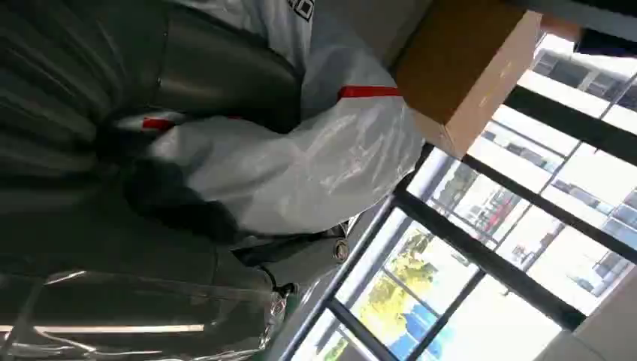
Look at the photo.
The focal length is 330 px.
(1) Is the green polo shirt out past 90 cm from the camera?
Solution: not in this picture
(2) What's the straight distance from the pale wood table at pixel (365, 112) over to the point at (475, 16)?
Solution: pale wood table not visible
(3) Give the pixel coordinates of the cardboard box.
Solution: (466, 68)
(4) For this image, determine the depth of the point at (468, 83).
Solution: around 41.3 cm
